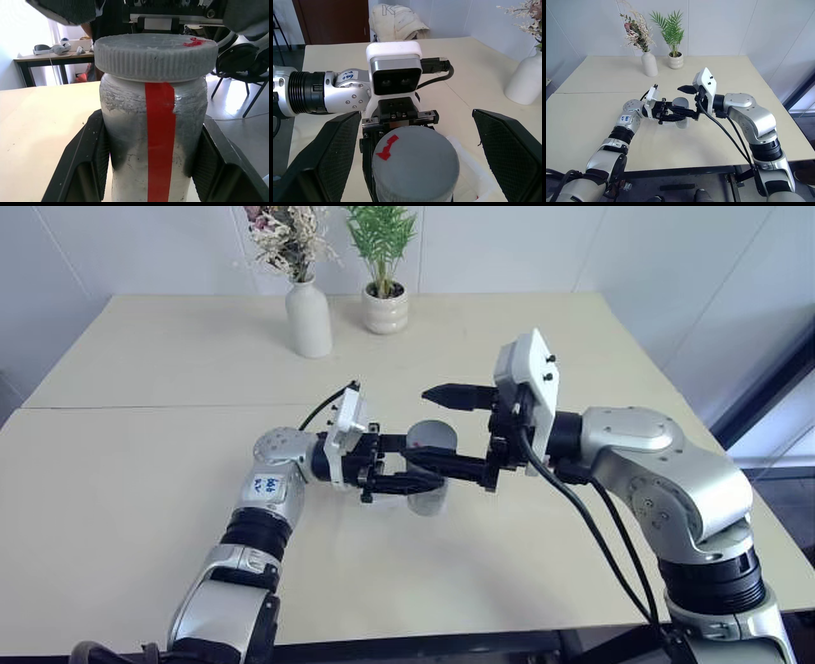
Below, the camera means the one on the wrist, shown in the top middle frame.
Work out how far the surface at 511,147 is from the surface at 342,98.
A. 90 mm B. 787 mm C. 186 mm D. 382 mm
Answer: C.
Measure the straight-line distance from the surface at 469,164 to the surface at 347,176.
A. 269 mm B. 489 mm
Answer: A.
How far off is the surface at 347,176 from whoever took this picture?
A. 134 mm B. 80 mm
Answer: B.
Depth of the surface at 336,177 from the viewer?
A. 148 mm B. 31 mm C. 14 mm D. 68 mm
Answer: D.
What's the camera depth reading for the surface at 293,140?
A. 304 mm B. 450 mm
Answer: A.
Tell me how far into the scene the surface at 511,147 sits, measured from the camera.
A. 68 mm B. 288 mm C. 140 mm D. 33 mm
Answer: A.
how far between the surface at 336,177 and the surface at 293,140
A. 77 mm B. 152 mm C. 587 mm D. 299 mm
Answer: D.
